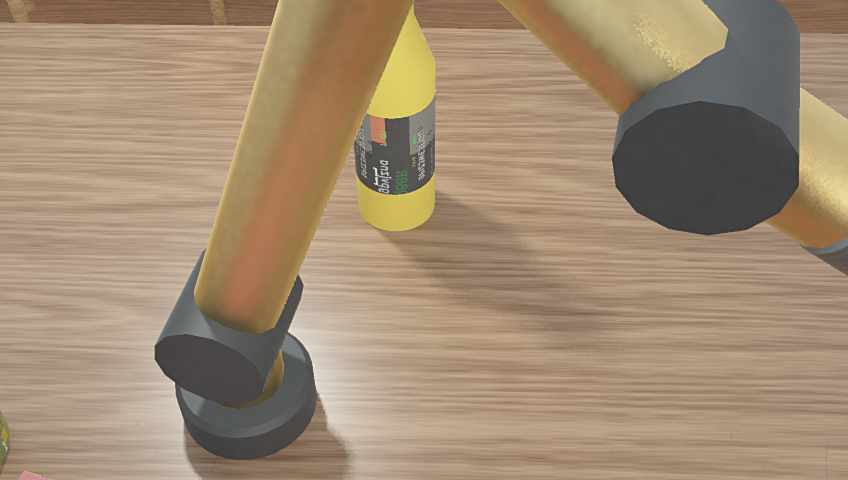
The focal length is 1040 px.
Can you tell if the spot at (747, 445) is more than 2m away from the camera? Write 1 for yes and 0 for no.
0
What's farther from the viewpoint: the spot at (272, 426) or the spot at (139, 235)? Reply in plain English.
Between the spot at (139, 235) and the spot at (272, 426), the one that lies farther from the camera is the spot at (139, 235).
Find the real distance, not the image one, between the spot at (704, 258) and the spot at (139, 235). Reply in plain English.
Between the spot at (704, 258) and the spot at (139, 235), the distance is 0.427m.
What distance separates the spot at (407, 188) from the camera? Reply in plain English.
The spot at (407, 188) has a depth from the camera of 0.765m.
